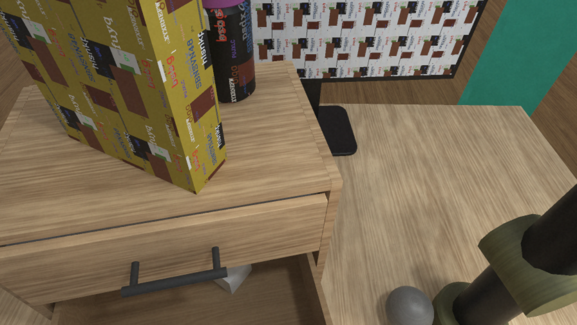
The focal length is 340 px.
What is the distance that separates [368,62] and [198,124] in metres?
0.465

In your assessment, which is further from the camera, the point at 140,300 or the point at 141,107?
the point at 140,300

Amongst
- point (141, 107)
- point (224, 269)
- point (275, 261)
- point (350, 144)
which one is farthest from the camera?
point (350, 144)

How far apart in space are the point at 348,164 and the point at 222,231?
0.427 m

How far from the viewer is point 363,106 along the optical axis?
0.860 m

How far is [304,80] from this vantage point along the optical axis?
682mm

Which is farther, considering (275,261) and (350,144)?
(350,144)

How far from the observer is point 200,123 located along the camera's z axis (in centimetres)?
30.0

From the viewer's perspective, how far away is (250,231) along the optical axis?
1.197 ft

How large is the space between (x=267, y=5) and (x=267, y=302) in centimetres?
47.8

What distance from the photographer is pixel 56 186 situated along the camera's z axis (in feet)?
1.122

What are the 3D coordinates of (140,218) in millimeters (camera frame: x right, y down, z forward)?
(-144, 55, 327)

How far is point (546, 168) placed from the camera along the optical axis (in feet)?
2.387

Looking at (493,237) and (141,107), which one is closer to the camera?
(141,107)

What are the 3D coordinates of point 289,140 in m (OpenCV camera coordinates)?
(0.001, -0.026, 0.395)

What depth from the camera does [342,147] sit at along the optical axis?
2.438 ft

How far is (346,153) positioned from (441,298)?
0.338 m

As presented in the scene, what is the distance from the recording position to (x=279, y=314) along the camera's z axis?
49.6 cm

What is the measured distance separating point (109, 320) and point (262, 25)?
1.722 ft

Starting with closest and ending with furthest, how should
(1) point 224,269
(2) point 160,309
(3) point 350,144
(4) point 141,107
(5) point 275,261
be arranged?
(4) point 141,107 → (1) point 224,269 → (2) point 160,309 → (5) point 275,261 → (3) point 350,144

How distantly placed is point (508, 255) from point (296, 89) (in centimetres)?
31.7

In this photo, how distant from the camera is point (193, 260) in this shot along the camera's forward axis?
38.3 cm

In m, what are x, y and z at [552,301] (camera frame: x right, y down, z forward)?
(0.253, 0.133, 0.323)
